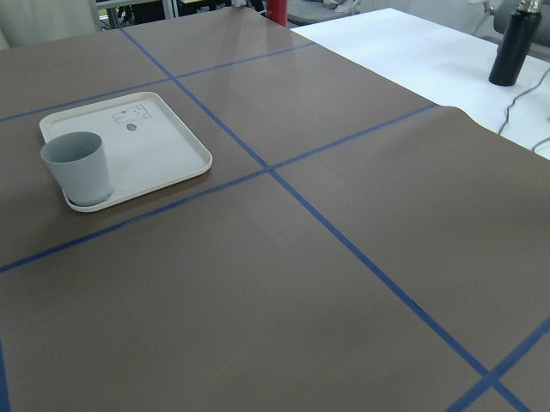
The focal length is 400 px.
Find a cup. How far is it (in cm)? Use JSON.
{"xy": [65, 154], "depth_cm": 55.0}
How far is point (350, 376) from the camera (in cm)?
38.2
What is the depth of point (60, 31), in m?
1.552
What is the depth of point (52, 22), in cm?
152.3
